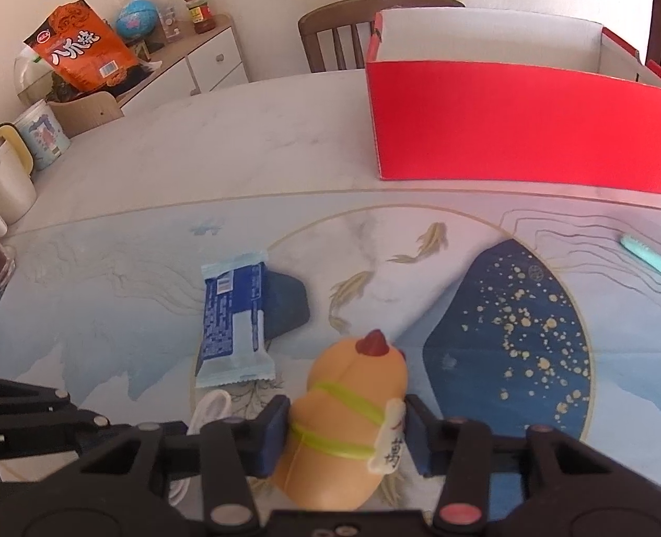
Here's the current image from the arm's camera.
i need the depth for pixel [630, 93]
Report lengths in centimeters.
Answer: Approximately 20.3 centimeters
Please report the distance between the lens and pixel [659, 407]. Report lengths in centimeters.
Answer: Approximately 15.4 centimeters
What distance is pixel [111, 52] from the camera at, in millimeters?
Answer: Approximately 609 millimeters
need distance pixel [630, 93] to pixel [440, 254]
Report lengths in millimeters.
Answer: Approximately 201 millimeters
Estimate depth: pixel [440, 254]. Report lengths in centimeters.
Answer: Approximately 26.1 centimeters
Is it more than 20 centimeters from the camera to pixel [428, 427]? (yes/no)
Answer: No
